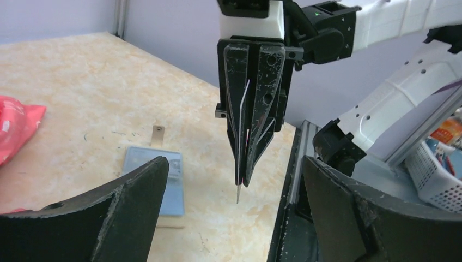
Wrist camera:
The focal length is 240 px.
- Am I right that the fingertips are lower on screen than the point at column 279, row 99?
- Yes.
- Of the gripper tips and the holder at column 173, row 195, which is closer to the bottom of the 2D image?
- The holder at column 173, row 195.
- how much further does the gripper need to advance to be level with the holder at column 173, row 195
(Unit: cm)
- Approximately 7.9 cm.
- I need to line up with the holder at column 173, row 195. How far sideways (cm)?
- Left 9.6 cm.
